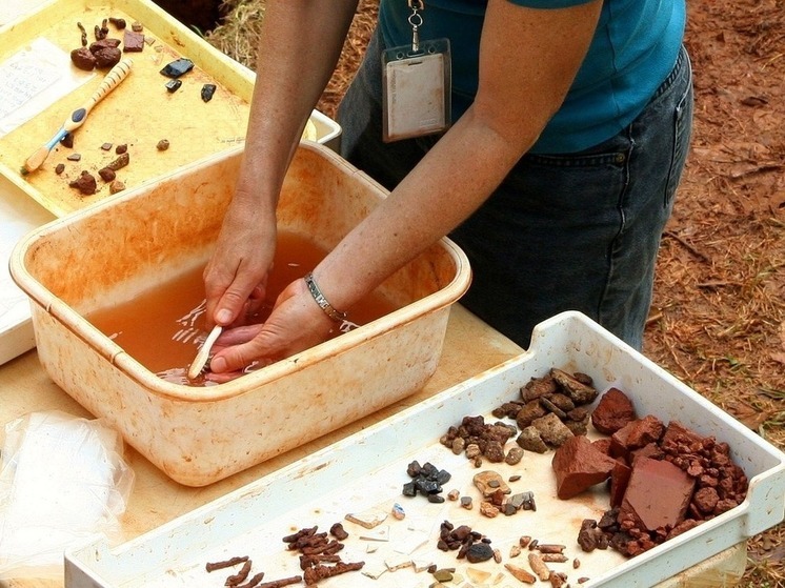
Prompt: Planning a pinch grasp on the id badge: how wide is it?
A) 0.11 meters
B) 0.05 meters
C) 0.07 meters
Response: C

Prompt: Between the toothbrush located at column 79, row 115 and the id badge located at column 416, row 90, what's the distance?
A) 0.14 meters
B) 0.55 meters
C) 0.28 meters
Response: B

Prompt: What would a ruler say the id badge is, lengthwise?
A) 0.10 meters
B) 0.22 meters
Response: A

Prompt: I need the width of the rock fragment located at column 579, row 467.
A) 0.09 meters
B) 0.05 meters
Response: B

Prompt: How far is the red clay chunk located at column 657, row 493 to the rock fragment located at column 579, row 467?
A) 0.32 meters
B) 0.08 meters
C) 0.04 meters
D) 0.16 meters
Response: B

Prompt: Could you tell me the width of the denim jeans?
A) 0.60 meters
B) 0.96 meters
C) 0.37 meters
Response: C

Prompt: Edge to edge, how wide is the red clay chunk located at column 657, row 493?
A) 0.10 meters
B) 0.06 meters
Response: B

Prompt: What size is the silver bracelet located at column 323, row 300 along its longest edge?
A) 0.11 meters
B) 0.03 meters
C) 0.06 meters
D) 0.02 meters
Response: C

